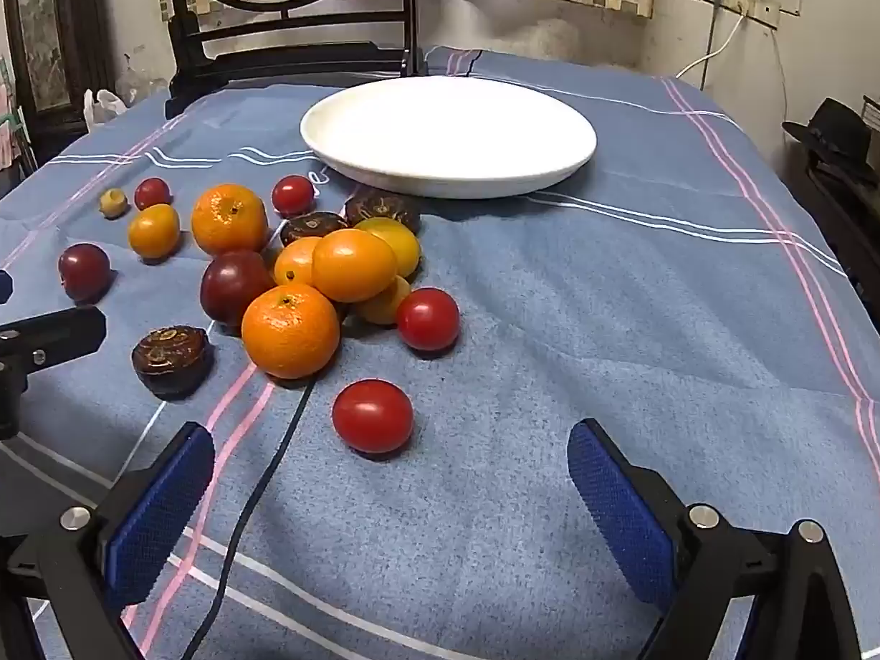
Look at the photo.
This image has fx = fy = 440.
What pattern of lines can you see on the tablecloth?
The tablecloth has pairs of thin white and pink lines crossing it.
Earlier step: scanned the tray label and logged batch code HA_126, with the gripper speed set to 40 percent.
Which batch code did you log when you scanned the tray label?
The logged batch code was HA_126.
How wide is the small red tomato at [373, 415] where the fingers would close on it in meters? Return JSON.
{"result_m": 0.033}
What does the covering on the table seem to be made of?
It seems to be made of woven fabric.
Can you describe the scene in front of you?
A table covered with a blue cloth holds a loose group of small fruits in orange, red, yellow and dark brown, with an empty white dish behind them. A dark chair stands at the far side of the table. The black gripper jaws with blue pads are open in the foreground.
